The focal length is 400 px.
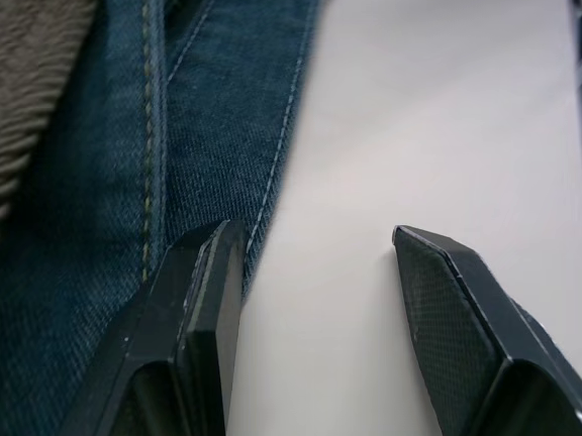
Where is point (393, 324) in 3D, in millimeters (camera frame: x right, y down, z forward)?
(25, 26, 95)

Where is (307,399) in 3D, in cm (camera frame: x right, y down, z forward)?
(0.4, 3.9, 8.4)

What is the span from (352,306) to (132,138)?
0.066 meters

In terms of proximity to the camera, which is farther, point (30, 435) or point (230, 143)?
point (230, 143)

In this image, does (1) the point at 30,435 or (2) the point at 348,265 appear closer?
(1) the point at 30,435

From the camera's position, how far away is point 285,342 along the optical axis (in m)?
0.091

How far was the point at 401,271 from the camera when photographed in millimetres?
100

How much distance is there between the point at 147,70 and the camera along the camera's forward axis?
9.9 cm

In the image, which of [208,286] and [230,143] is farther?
[230,143]

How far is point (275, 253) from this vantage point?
0.102 metres

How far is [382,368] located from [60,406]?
0.213 feet

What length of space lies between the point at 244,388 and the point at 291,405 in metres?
0.011

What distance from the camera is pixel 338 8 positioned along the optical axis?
0.512 feet

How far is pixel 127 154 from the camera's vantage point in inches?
3.57

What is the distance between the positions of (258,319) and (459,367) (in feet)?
0.151

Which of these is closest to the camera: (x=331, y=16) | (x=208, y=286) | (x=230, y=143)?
(x=208, y=286)

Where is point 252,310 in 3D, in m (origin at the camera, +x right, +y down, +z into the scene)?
(-0.009, 0.022, 0.094)

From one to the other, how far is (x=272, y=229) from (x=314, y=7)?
100 mm

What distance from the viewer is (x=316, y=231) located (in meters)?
0.107

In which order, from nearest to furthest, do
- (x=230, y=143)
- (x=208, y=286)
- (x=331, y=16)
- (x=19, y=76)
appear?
(x=208, y=286)
(x=19, y=76)
(x=230, y=143)
(x=331, y=16)

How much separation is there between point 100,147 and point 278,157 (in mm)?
47

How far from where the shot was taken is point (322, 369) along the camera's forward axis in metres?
0.088

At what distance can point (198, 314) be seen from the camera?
0.060 m
